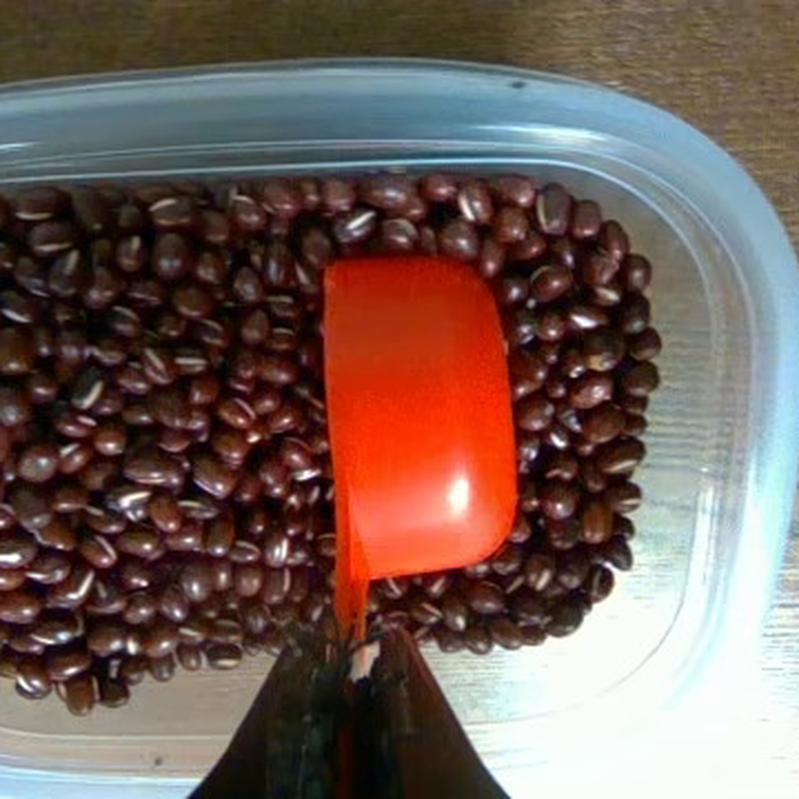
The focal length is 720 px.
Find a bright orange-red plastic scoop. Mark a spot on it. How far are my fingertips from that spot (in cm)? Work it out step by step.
Where the fingertips would meet: pixel (362, 661), depth ≈ 9.5 cm
Bright orange-red plastic scoop: pixel (418, 373), depth ≈ 11.5 cm
Forward = object depth − fingertip depth = 11.5 − 9.5 = 2.0 cm
Right of the fingertips ≈ 0.9 cm
Down from the fingertips ≈ -3.9 cm
Distance = √(forward² + right² + down²) = √(2.0² + 0.9² + (-3.9)²) = 4.5 cm
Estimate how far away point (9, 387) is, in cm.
11.7
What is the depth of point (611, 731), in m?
0.21
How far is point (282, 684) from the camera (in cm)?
7.5
